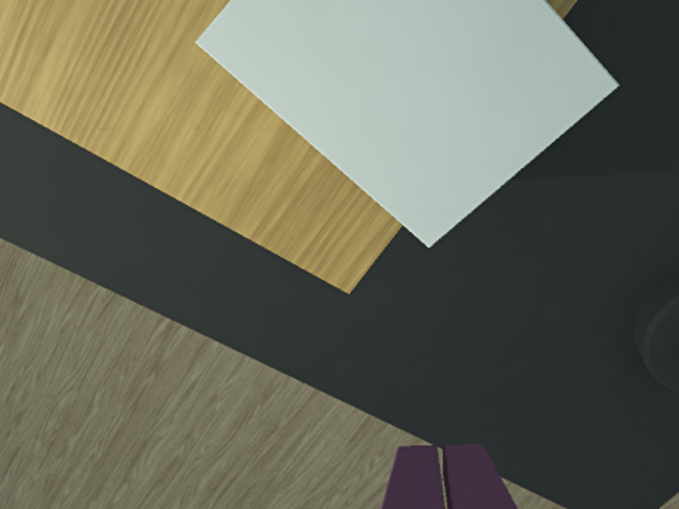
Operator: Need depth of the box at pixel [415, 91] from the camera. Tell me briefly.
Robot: Looks like 31.2 cm.
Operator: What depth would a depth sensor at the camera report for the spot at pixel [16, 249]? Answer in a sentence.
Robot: Its depth is about 137.5 cm.
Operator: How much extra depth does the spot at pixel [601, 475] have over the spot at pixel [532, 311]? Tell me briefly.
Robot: Roughly 7.1 cm farther from the camera.
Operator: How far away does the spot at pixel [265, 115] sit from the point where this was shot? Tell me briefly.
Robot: 39.9 cm from the camera.
